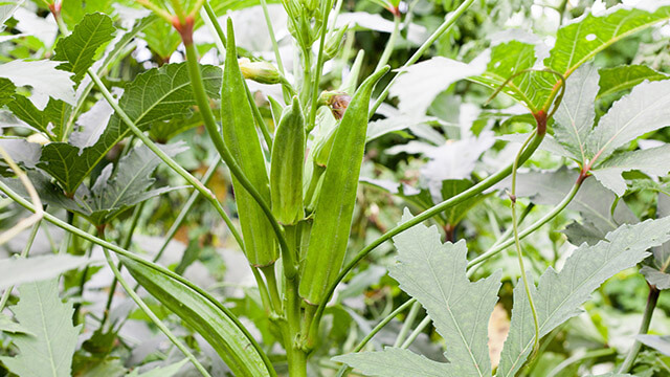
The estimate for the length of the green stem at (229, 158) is 127 millimetres.
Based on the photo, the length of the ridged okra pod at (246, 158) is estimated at 157 millimetres.
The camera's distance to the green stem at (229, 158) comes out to 355 millimetres.
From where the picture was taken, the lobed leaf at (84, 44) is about 452 millimetres away.
